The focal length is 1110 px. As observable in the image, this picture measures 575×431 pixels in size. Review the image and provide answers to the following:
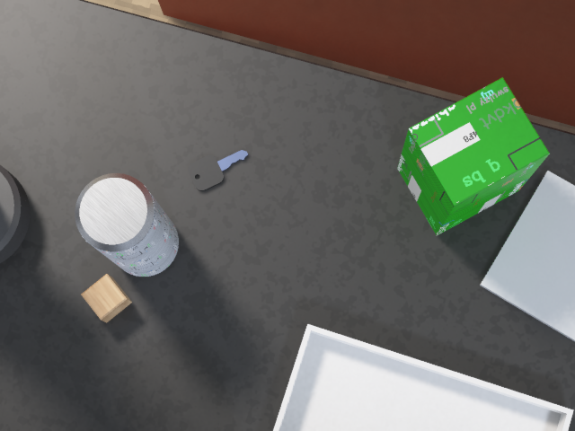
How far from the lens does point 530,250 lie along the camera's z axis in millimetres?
843

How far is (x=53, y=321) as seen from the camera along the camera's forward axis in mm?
851

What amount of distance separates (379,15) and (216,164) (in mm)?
641

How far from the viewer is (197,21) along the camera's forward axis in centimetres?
168.0

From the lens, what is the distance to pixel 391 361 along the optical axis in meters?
0.834

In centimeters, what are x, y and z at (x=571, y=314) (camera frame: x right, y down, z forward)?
(21.3, 7.4, 83.4)

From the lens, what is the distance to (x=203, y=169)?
2.841 feet

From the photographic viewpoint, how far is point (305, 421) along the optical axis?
828 mm

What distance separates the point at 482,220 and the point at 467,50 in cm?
66.3

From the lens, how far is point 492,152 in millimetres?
741

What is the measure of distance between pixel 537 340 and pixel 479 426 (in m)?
0.078

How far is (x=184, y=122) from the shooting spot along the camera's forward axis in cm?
87.7

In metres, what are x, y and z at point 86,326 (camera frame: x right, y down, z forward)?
(-0.154, 0.085, 0.849)

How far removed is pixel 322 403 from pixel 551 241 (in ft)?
0.696

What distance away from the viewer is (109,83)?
88.5cm

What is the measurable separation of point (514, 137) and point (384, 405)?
226mm

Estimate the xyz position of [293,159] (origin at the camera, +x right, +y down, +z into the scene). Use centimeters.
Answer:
(0.5, -4.4, 86.8)
